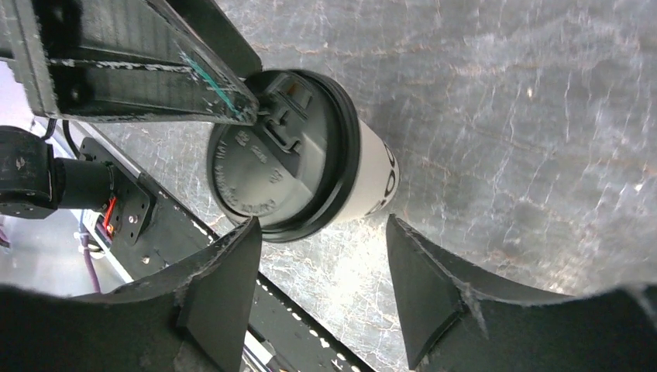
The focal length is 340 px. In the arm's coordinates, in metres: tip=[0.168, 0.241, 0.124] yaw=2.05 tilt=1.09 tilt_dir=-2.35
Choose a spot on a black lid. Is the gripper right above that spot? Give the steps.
Black lid: pixel (283, 160)
Spot straight below the gripper: (326, 224)
Error right in the picture ~ -0.019 m
Error up in the picture ~ 0.030 m
Picture right, in the arm's axes = (cos(yaw), sin(yaw)) = (cos(2.05), sin(2.05)) = (-0.461, 0.887)
Picture up, in the arm's axes = (-sin(yaw), cos(yaw)) = (-0.887, -0.461)
Move = error right * picture right + error up * picture up = -0.019 * (-0.461, 0.887) + 0.030 * (-0.887, -0.461) = (-0.018, -0.031) m
Goal = tip + move = (0.168, 0.241) + (-0.018, -0.031) = (0.150, 0.210) m
Length of the move = sqrt((-0.018)**2 + (-0.031)**2) = 0.036 m
Lined up (within 0.02 m)? 0.036 >= 0.02, so no
